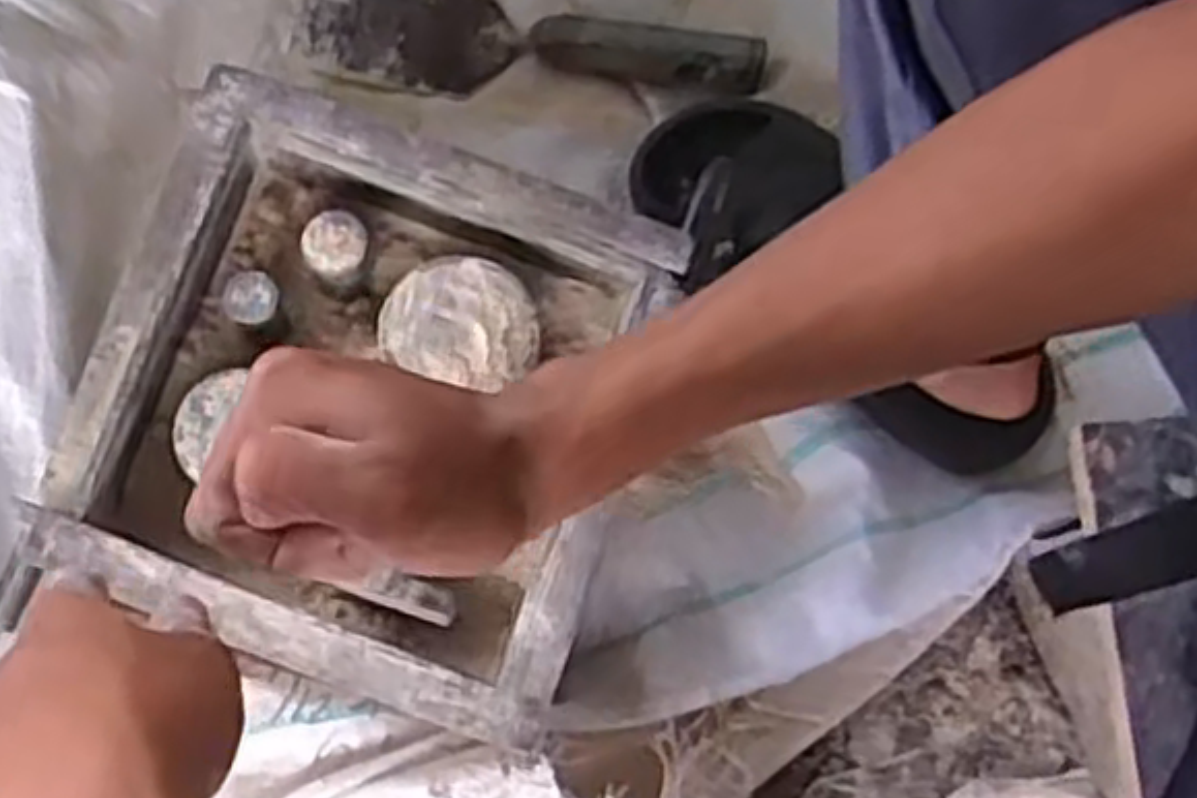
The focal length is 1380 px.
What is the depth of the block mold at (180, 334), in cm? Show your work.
Endpoints: (437, 142), (262, 666)
True size ≈ 26.0 cm
Size in the image = √((437 − 262)² + (666 − 142)²) = 552 px
Distance = focal length × true size ÷ size in the image = 1380 × 26.0 ÷ 552 = 65.0 cm
